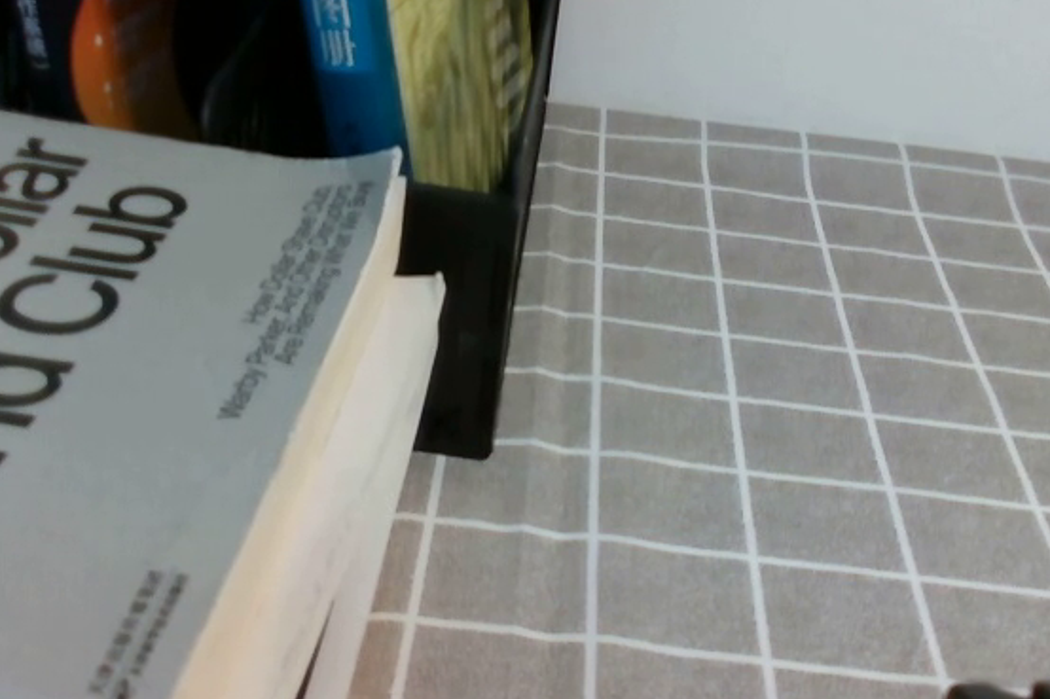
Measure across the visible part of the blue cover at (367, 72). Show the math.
Real span ≈ 2.3 cm
Edges: (318, 80), (395, 69)
Span in pixels = sqrt((395 - 318)^2 + (80 - 69)^2) = 78 px
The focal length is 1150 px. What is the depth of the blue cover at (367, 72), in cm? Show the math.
Distance = focal length * real span / span in pixels = 1150 * 2.3 / 78 = 33.9 cm
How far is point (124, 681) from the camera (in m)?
0.171
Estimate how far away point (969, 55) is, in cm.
55.1
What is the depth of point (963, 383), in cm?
43.7
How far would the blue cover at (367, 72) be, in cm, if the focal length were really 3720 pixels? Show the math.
Distance = focal length * real span / span in pixels = 3720 * 2.3 / 78 = 109.7 cm
